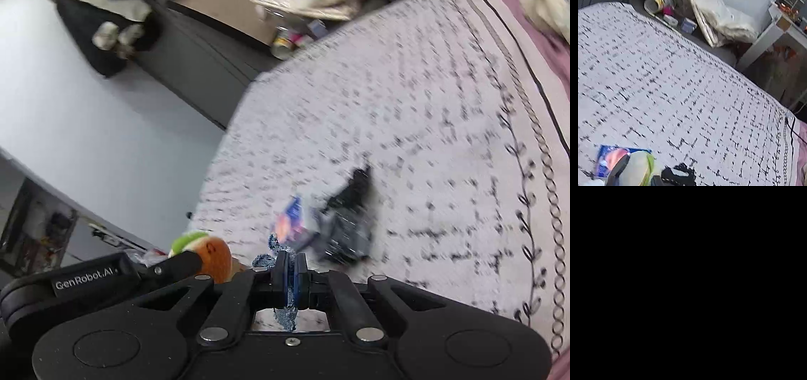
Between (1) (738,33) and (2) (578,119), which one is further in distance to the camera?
(1) (738,33)

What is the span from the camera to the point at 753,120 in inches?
21.10

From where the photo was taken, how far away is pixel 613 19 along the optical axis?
58.9cm

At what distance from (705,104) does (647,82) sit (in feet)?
0.417

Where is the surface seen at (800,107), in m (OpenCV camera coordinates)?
(0.500, 0.050, 0.994)

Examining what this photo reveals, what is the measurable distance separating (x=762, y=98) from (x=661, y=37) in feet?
1.057

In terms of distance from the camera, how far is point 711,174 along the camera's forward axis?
1.173 feet

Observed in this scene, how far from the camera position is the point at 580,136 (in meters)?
0.300

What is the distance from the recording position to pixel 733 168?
388 millimetres

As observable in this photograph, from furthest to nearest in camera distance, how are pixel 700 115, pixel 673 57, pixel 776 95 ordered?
pixel 776 95 > pixel 673 57 > pixel 700 115

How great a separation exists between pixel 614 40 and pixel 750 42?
1.661 feet

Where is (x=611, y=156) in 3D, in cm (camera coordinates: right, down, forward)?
(-10.2, 8.1, 28.0)

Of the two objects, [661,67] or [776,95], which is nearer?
[661,67]

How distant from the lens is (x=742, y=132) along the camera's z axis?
485 millimetres

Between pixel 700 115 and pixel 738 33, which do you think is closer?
pixel 700 115

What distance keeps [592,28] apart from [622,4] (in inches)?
9.56

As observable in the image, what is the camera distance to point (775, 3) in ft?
2.796

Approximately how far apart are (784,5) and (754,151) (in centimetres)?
67.3

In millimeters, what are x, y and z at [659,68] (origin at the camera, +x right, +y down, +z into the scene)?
(-71, -54, 519)

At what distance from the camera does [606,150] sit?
0.287 metres

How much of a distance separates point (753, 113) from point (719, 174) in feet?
0.780

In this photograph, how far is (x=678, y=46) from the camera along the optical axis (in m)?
0.639

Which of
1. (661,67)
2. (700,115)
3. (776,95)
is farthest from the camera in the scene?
(776,95)
